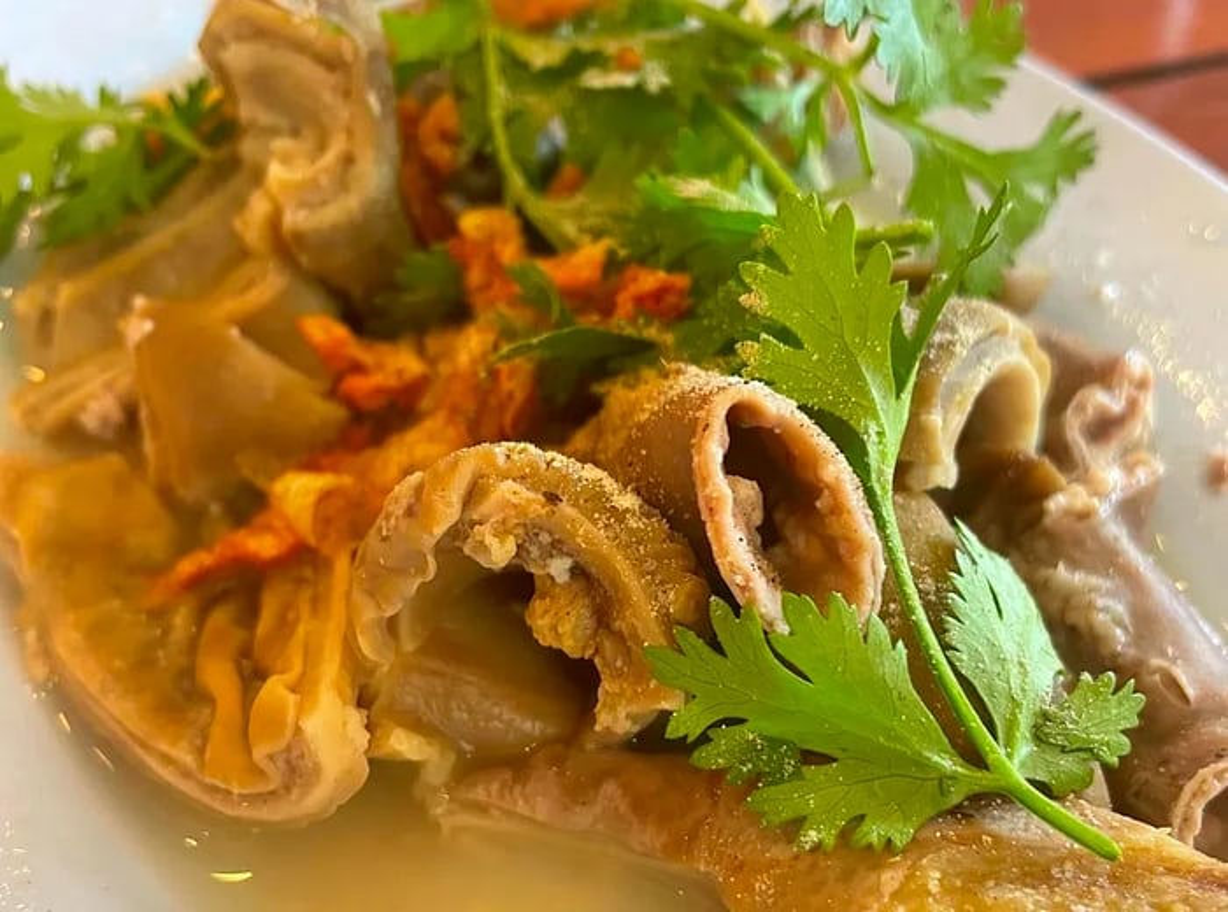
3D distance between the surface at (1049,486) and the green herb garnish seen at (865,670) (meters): 0.05
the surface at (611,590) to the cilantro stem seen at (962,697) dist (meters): 0.04
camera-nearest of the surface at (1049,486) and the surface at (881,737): surface at (881,737)
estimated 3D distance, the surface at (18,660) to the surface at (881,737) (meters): 0.10
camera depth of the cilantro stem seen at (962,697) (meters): 0.19
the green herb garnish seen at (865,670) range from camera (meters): 0.19
